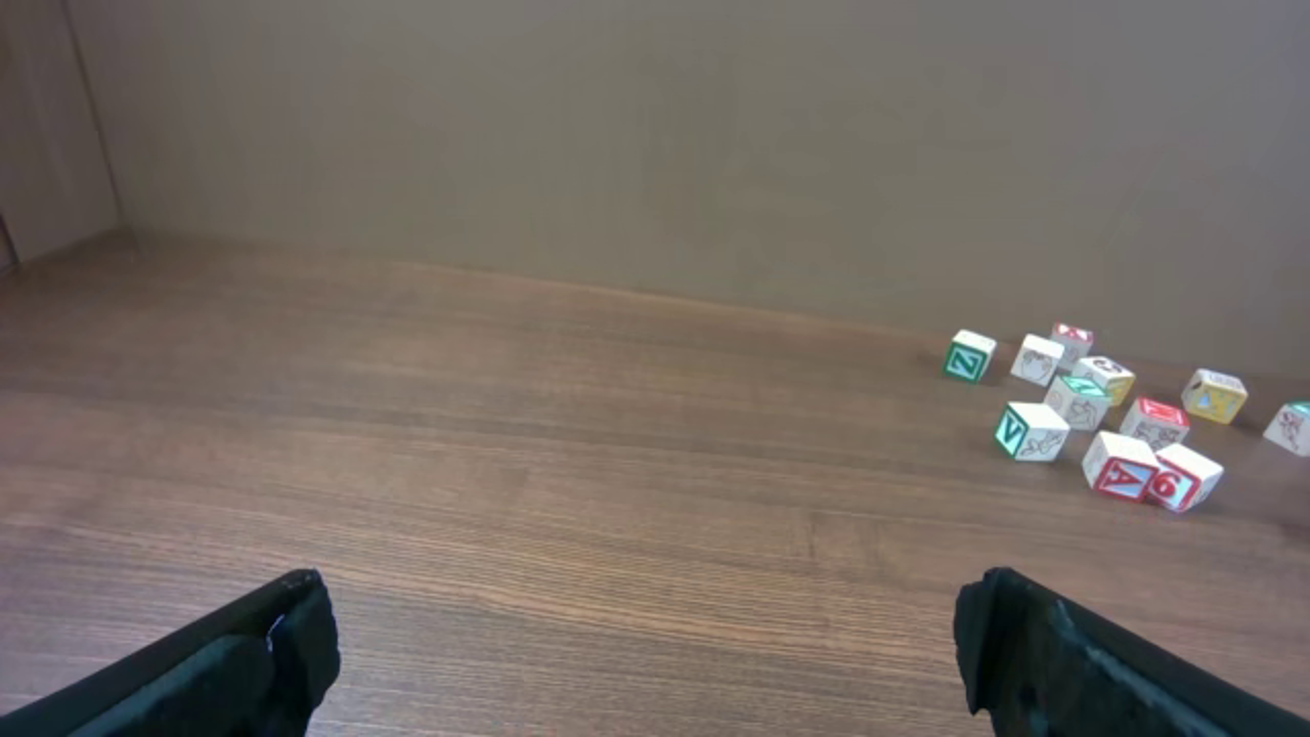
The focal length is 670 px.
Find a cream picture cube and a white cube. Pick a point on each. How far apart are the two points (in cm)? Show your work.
Cream picture cube: pixel (1034, 428), depth ≈ 43.7 cm
White cube: pixel (1157, 422), depth ≈ 46.4 cm
Difference in the image plane ≈ 10.4 cm
Depth difference = 46.4 − 43.7 = 2.7 cm
Total distance = √(difference in the image plane² + depth difference²) = √(10.4² + 2.7²) = 10.7 cm
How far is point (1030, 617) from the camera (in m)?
0.081
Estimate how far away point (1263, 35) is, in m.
0.488
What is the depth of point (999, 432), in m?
0.463
